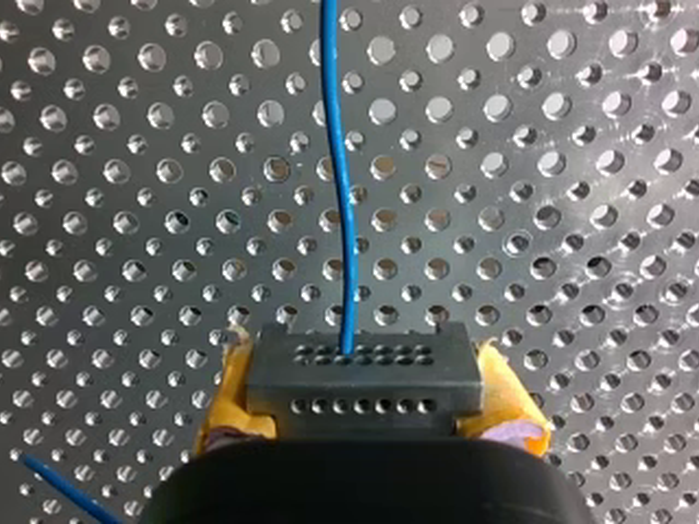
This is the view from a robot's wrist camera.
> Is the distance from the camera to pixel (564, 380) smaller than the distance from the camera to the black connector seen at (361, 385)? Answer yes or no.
No
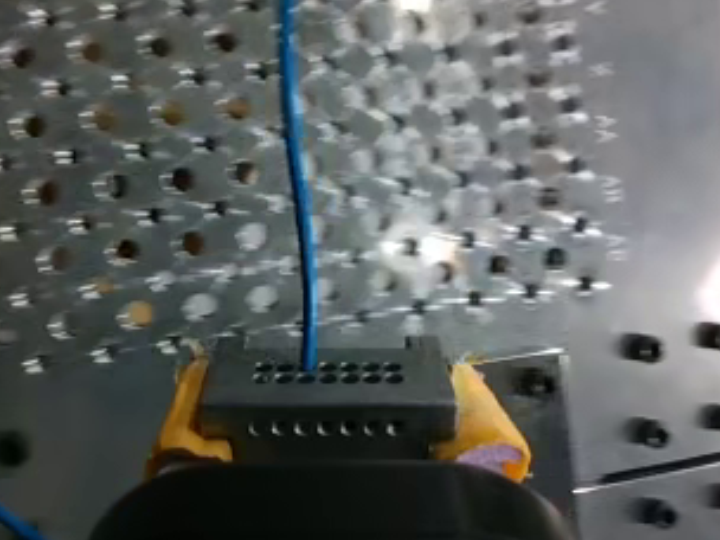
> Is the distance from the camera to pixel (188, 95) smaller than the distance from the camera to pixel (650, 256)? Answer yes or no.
Yes
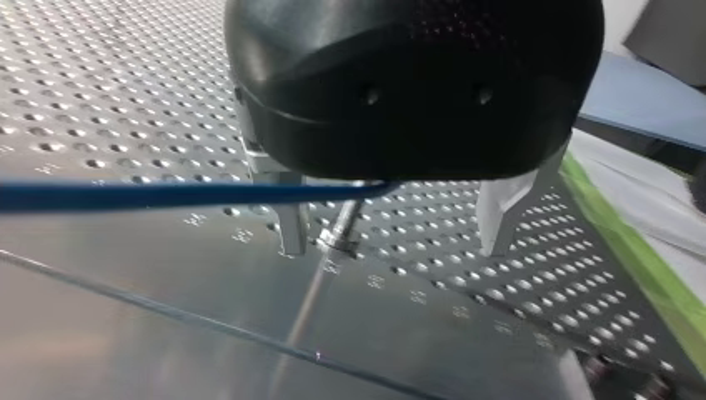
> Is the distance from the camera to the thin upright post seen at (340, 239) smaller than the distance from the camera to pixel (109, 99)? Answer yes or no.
Yes
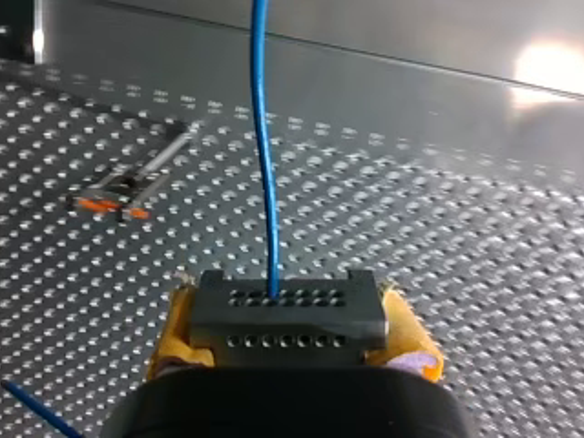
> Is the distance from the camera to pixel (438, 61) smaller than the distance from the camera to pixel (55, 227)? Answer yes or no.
Yes
